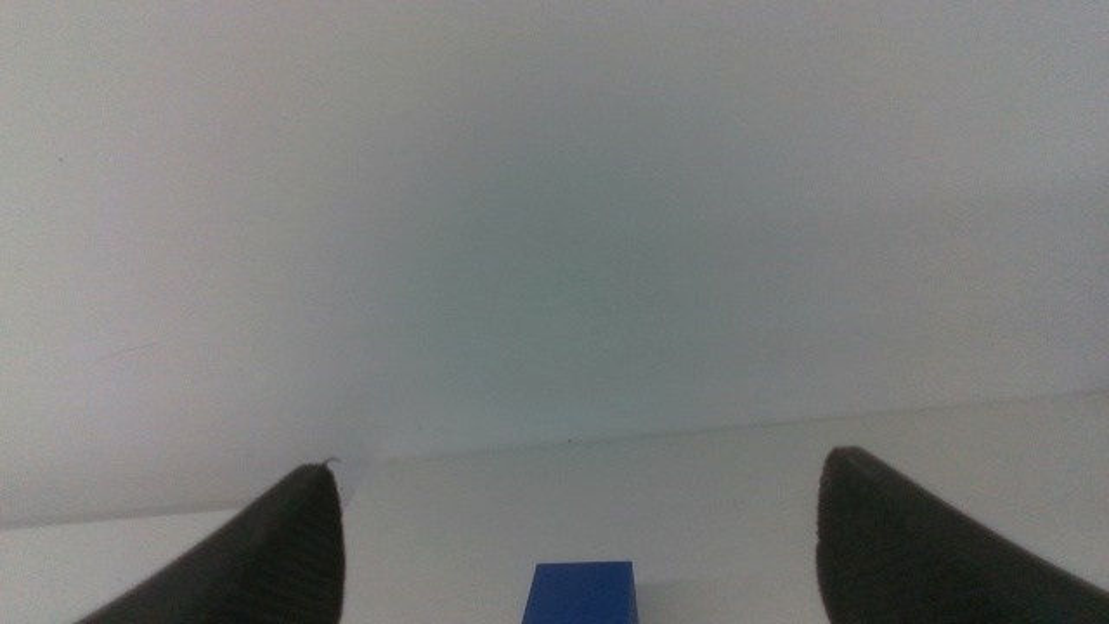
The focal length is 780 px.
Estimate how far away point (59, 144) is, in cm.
59.1
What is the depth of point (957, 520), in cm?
9.2
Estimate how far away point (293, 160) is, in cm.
59.1
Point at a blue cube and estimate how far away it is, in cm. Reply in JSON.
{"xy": [584, 591], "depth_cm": 38.3}
